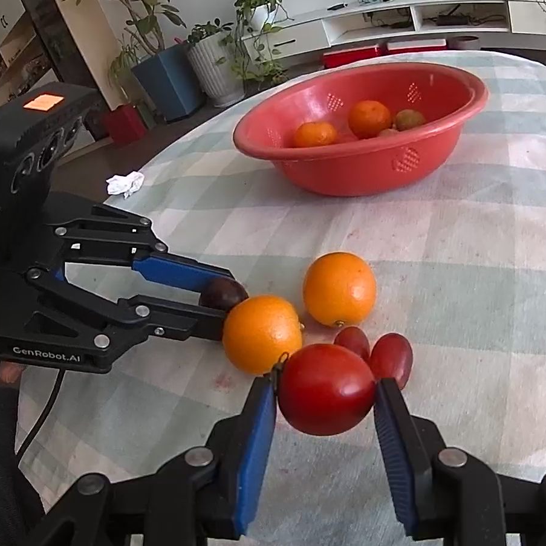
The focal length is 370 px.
1. Tell me how wide the tomato near [326, 386] is.
About 31 mm
2. How far away does the white tissue near [118, 184] sit from the point where this was shot?
About 382 mm
3. I'd like to know which is nearer the camera: the tomato near [326, 386] or the dark purple fruit near [222, 292].
The tomato
